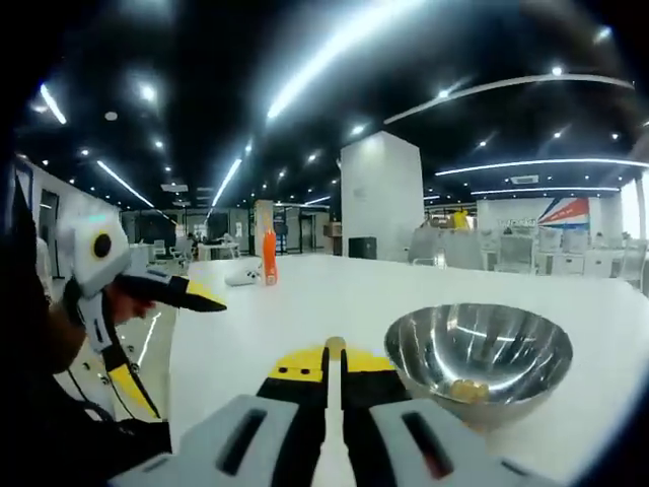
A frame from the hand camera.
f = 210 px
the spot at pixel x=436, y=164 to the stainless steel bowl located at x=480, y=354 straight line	17.3 feet.
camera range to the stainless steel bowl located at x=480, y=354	0.6 feet.
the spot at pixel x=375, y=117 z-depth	9.6 feet.
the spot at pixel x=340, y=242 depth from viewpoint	13.1 feet.
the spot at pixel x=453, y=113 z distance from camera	8.3 feet.
